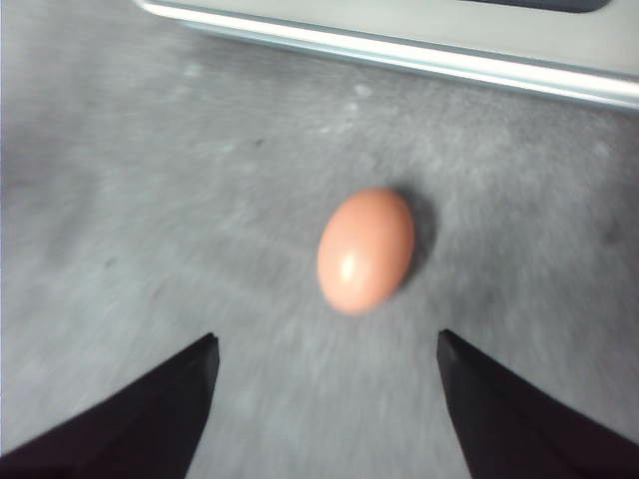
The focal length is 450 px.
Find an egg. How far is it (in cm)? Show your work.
Position in the image: (366, 244)
Edges: (337, 309), (393, 191)
Size in pixels = √((393 − 337)² + (309 − 191)²) = 131 px
True size ≈ 6.1 cm
Depth = focal length × true size / size in pixels = 450 × 6.1 / 131 = 21.0 cm
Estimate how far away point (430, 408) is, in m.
0.208
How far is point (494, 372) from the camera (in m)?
0.095
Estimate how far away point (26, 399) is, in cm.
28.7
